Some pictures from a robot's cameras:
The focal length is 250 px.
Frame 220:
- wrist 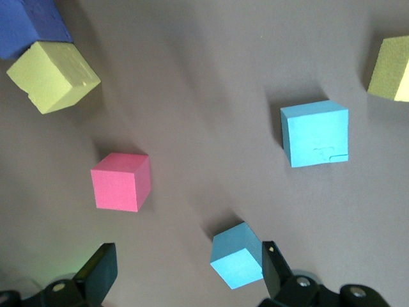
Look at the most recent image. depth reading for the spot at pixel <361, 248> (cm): 37
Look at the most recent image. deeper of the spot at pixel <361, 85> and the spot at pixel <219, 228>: spot at pixel <219, 228>
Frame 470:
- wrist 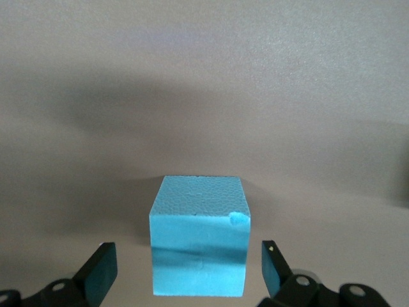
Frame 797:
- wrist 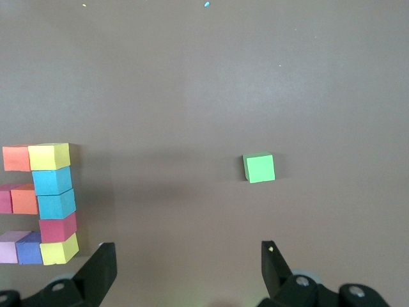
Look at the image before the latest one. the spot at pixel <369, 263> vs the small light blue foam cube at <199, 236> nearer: small light blue foam cube at <199, 236>
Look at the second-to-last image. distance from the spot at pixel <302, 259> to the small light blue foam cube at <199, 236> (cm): 12
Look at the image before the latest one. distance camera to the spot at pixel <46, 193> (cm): 20
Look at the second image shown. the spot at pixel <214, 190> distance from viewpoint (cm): 17
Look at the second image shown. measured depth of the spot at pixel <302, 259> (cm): 21
